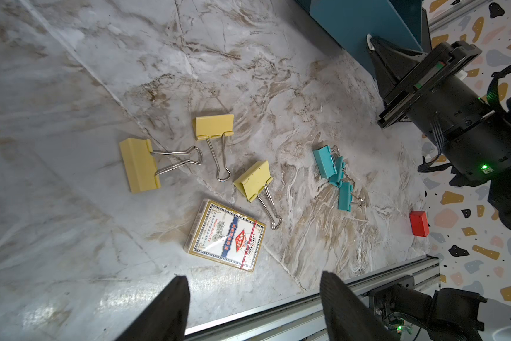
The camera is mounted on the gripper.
Would moving right or moving left take the gripper toward the teal clip seen at (322,154)?
right
Does the gripper undershoot the teal clip seen at (322,154) with its fingertips when it advances 40 centimetres in its pointing direction? Write 1 for yes and 0 for no.
0
